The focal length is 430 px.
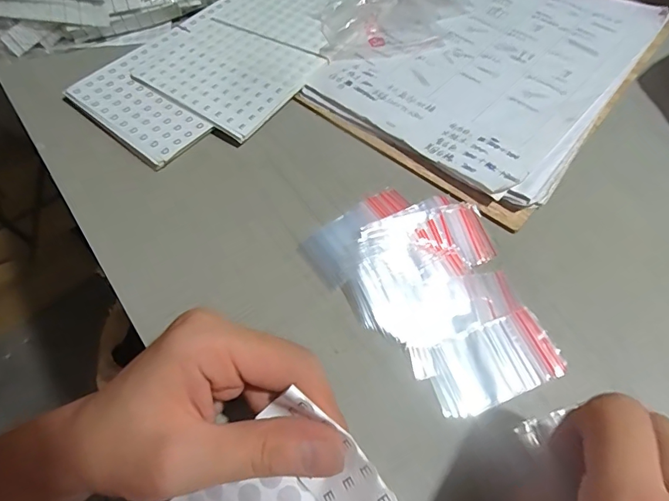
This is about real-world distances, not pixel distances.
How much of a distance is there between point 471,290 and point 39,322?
1.304 m

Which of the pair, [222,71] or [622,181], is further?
[222,71]

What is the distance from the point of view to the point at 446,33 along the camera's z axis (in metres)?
0.389

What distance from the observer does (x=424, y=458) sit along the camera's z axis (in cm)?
22.5

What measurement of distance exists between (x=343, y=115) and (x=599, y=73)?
0.223 metres

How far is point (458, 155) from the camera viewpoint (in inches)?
12.31

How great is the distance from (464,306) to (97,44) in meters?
0.415

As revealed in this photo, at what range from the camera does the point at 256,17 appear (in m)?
0.393

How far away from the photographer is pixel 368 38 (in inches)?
14.99

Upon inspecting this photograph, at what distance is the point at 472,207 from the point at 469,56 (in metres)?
0.166

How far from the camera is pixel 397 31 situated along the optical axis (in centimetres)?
39.2

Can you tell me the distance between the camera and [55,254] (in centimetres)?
102.2

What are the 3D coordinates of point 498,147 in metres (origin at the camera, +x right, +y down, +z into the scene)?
(0.121, -0.076, 0.318)

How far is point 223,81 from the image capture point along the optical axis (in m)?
0.348

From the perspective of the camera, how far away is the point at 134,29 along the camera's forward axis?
0.405m

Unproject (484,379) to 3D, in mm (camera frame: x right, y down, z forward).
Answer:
(83, 71, 244)

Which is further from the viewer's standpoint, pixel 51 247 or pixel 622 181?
pixel 51 247

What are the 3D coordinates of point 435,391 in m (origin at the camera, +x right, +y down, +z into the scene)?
(0.055, 0.077, 0.242)

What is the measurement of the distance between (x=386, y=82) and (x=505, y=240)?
0.166m

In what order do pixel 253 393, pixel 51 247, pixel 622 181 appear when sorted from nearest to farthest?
pixel 253 393 → pixel 622 181 → pixel 51 247

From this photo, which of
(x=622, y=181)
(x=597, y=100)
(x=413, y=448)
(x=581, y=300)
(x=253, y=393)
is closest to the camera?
(x=253, y=393)

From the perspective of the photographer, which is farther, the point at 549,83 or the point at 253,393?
the point at 549,83

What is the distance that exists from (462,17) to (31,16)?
1.324 ft
